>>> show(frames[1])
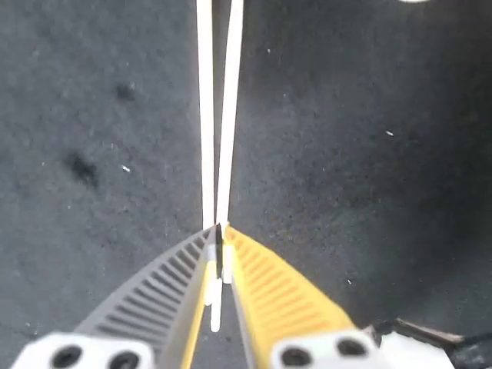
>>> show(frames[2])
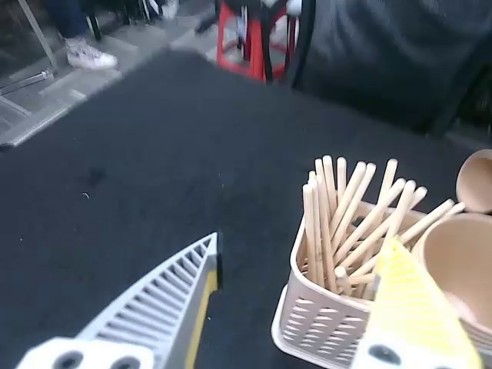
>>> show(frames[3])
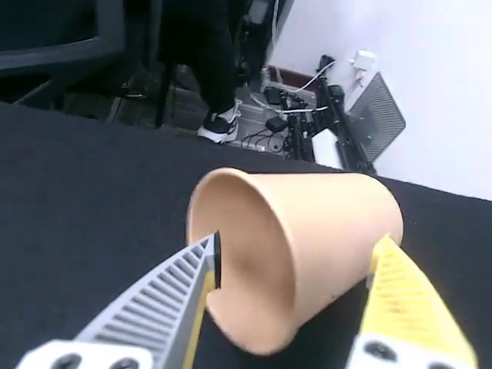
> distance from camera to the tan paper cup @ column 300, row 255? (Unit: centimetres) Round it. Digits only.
11
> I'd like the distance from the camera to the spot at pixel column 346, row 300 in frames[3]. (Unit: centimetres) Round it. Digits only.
19
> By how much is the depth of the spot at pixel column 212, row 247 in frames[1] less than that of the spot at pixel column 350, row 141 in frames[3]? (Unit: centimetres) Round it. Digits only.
121
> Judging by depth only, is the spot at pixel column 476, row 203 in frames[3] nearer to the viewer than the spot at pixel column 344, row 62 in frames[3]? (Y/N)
Y.
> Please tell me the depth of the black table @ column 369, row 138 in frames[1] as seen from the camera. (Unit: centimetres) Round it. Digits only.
17
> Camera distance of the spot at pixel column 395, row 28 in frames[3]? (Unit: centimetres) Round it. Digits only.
116
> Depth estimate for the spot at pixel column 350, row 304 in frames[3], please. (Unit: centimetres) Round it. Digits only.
19
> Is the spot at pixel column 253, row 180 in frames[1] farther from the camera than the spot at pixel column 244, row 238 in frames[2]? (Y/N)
N.
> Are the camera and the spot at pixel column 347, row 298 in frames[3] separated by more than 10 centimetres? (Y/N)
Y.
